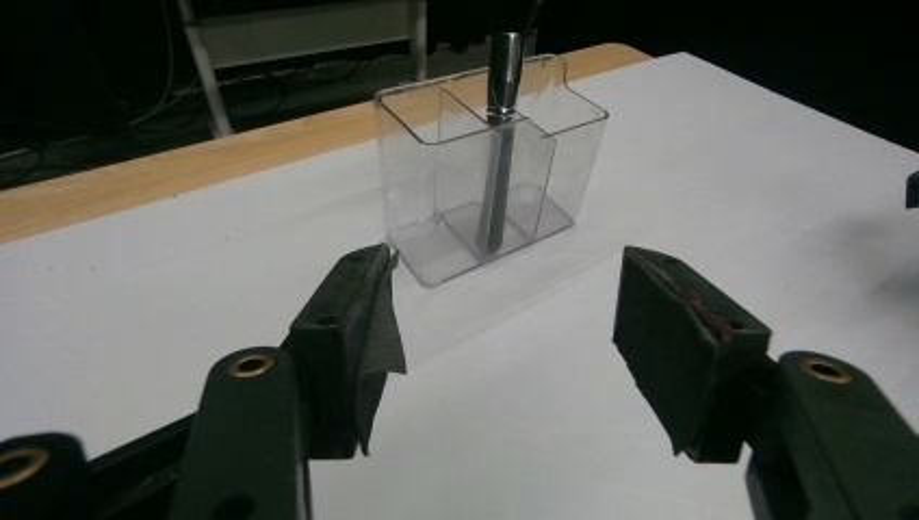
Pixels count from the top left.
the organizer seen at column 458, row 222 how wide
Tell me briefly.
In reality, the organizer seen at column 458, row 222 is 13.3 cm wide.
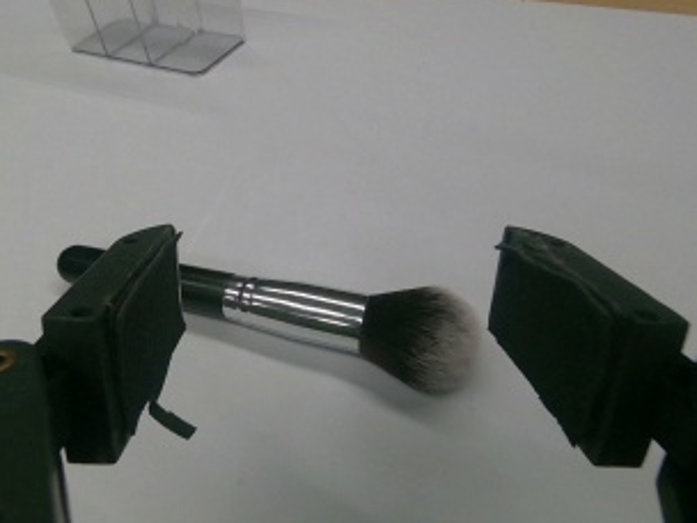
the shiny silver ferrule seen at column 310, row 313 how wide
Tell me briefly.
In reality, the shiny silver ferrule seen at column 310, row 313 is 1.8 cm wide.
